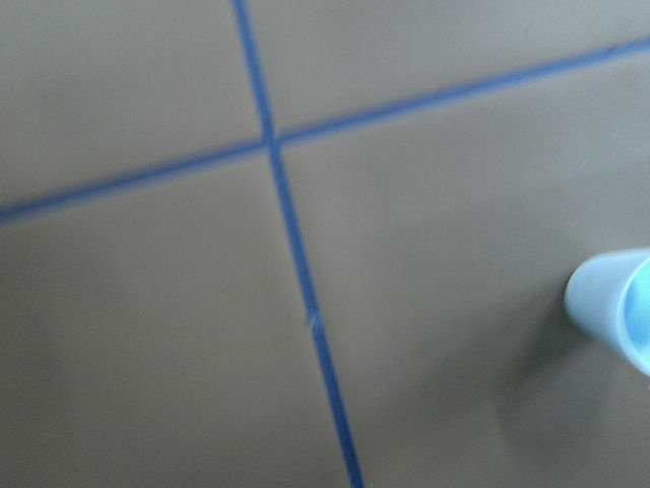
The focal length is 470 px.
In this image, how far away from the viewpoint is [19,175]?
33.8 centimetres

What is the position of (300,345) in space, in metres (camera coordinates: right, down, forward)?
(-0.019, 0.072, 0.346)

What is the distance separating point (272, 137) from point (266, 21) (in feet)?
0.266

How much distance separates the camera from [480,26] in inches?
13.19

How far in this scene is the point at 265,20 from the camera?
0.334 m

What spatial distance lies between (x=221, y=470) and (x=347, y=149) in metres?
0.253

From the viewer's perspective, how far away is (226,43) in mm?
334

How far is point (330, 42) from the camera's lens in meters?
0.335

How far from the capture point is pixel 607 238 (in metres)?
0.344

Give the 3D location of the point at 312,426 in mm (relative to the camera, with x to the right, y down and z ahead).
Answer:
(-10, 133, 349)

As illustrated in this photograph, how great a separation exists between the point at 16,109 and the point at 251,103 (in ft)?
0.549

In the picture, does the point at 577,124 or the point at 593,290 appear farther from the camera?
the point at 577,124

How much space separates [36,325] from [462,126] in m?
0.341

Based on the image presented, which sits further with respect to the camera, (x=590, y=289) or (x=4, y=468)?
(x=4, y=468)

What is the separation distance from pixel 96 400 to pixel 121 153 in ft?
0.594

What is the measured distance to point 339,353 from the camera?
0.347 meters

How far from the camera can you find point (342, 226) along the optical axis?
1.122ft

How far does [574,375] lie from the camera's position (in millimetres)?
349

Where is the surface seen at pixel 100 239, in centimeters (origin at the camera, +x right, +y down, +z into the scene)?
(-16.3, -0.5, 34.1)

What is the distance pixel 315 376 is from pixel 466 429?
11.9 centimetres
